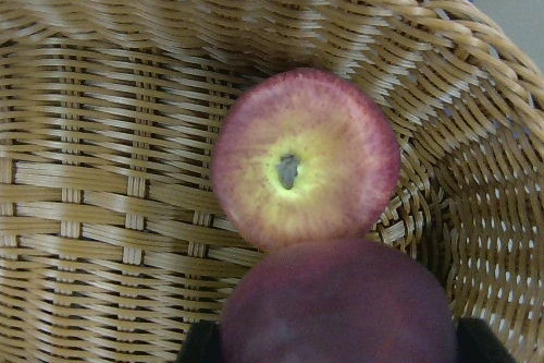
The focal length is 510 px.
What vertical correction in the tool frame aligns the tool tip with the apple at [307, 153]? The up/down offset of the apple at [307, 153] from the tool axis, in gripper coordinates, is 5.8 centimeters up.
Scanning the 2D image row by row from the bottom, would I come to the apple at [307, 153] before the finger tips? No.
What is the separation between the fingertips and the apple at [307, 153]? The fingertips are 6.2 centimeters from the apple at [307, 153].
